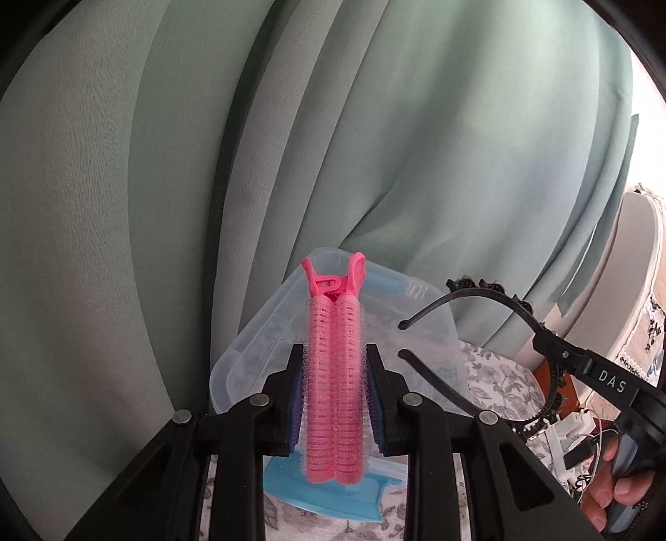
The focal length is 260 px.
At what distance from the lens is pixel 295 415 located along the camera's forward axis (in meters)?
0.079

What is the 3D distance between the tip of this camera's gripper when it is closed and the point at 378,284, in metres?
0.273

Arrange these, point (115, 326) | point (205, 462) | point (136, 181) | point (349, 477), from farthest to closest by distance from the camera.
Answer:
1. point (136, 181)
2. point (115, 326)
3. point (349, 477)
4. point (205, 462)

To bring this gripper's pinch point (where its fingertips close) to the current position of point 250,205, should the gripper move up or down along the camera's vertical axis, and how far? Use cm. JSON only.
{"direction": "up", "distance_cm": 11.8}

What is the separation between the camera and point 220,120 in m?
0.210

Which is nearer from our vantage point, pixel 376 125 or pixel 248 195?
pixel 248 195

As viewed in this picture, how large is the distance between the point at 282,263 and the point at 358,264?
0.267 m

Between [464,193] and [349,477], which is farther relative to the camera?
[464,193]

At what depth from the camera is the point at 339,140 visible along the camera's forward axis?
0.321 m

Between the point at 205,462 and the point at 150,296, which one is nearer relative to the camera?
the point at 205,462

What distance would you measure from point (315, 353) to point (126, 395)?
15.3 centimetres

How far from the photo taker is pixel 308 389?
3.84 inches

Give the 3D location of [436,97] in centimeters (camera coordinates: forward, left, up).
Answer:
(30.0, -16.7, 30.1)

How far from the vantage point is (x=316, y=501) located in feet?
0.406

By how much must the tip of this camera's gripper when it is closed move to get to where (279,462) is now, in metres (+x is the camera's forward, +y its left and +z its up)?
(0.015, 0.036, -0.087)

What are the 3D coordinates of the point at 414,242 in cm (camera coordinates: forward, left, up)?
(41.7, -14.1, 7.5)

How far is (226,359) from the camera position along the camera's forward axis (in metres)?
0.171

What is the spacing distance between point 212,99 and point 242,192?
10.9 centimetres

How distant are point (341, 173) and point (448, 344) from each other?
276 mm

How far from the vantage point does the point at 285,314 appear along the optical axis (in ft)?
0.917

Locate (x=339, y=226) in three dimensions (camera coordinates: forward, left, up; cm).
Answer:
(41.3, -1.3, 9.9)

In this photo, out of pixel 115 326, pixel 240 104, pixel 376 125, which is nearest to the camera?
pixel 115 326

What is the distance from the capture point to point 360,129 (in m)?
0.317

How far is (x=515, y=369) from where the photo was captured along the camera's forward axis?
0.504 metres

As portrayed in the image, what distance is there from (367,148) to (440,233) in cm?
18.3

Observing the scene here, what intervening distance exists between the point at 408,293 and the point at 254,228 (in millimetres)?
247

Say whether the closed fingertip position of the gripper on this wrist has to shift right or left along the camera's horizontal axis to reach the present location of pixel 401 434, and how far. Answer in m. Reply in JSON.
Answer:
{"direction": "right", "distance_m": 0.021}
